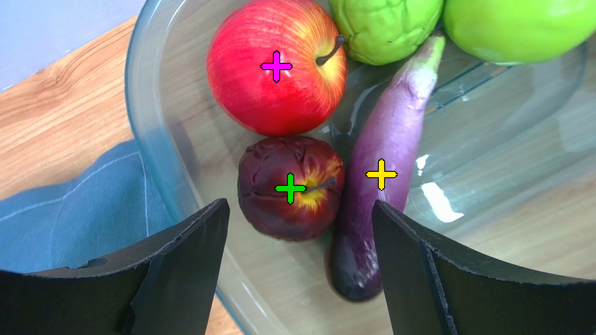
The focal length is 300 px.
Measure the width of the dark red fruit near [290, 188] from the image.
Somewhere near 5.9 centimetres.
